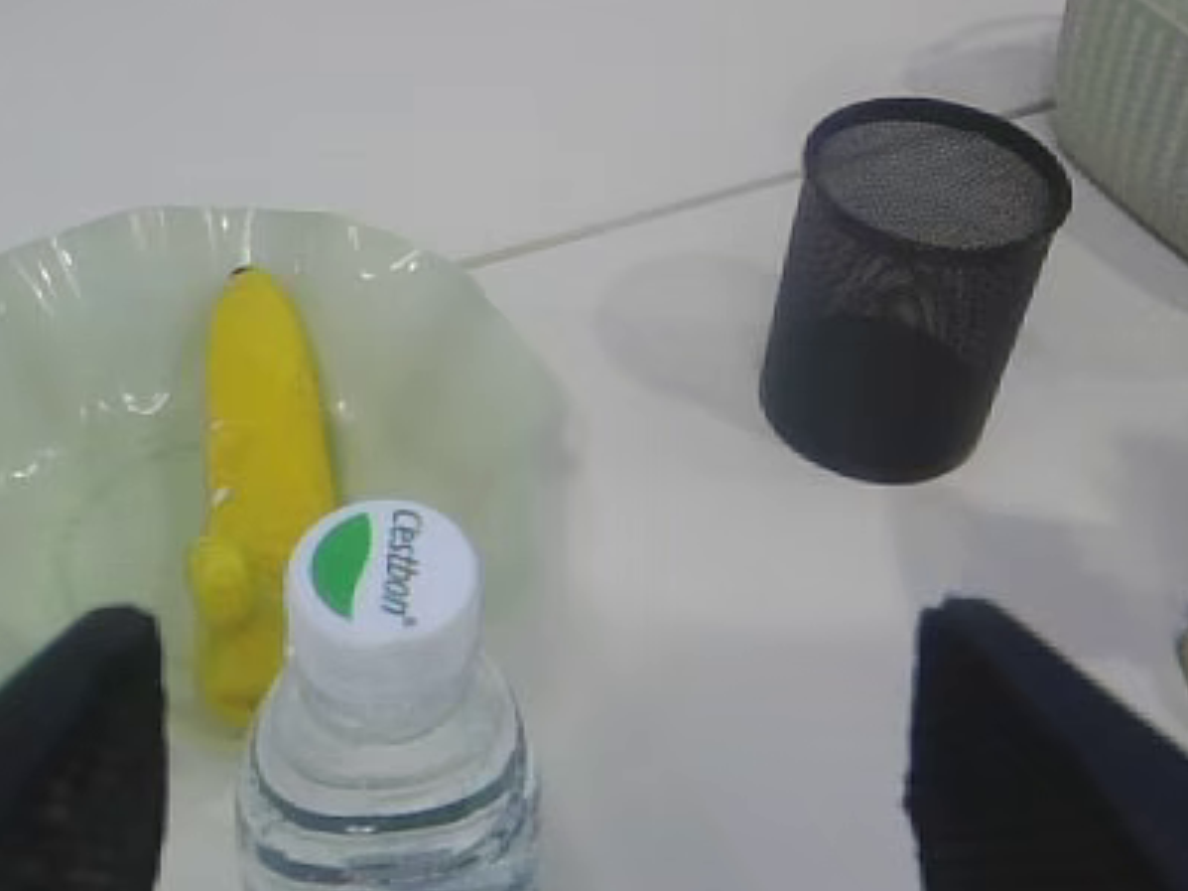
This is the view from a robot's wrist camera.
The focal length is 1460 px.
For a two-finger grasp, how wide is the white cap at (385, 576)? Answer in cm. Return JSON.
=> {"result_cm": 3.1}
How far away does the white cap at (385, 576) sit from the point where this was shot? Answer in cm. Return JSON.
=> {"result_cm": 23.8}
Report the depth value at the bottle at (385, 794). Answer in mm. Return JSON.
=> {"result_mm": 255}
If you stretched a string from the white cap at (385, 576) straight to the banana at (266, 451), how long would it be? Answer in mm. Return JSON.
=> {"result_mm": 211}
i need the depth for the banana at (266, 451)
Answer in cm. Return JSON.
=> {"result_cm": 44.3}
